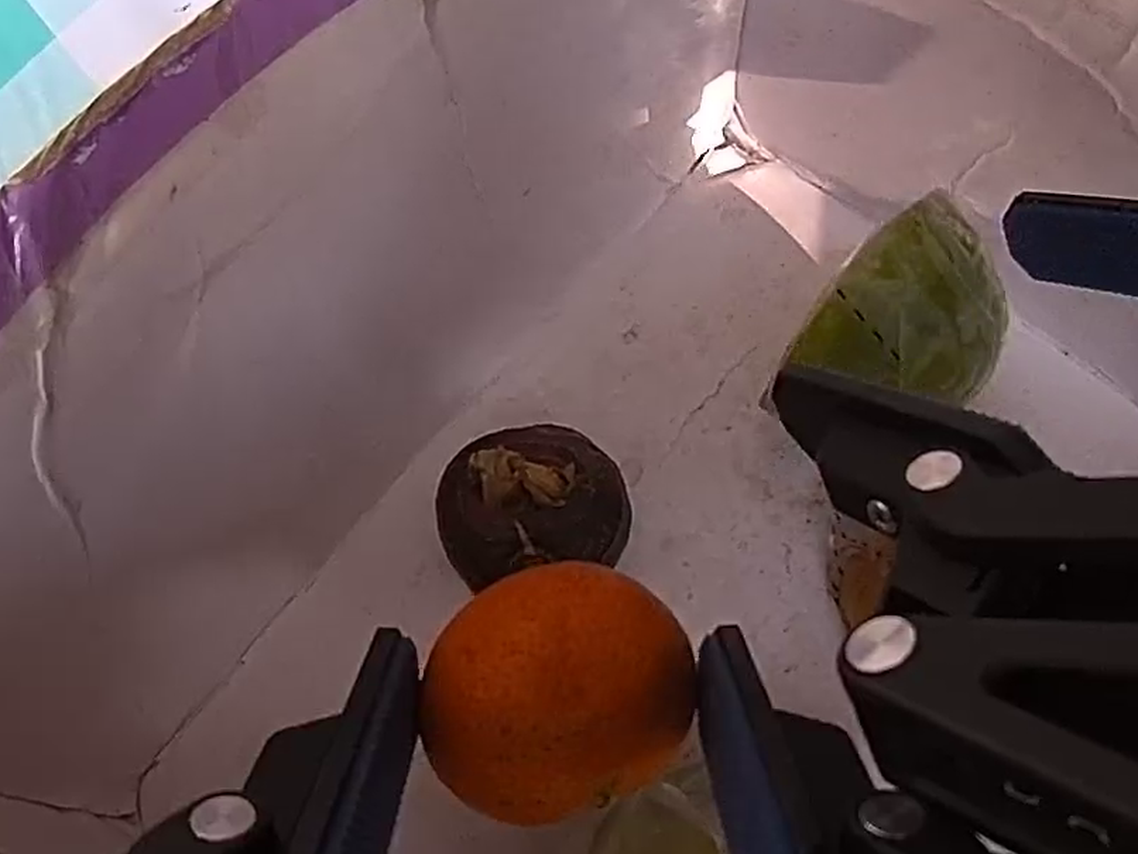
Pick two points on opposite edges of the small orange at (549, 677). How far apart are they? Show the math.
Physical size ≈ 3.1 cm
Endpoints: (512, 575), (596, 804)
Size in pixels = √((596 - 512)² + (804 - 575)²) = 244 px
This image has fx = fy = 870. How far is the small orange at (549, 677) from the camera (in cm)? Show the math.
Distance = focal length × physical size / size in pixels = 870 × 3.1 / 244 = 11.1 cm
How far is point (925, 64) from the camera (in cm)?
17.6
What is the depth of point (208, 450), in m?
0.143
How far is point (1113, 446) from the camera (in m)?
0.196
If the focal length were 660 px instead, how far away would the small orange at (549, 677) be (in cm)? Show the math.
Distance = focal length × physical size / size in pixels = 660 × 3.1 / 244 = 8.4 cm
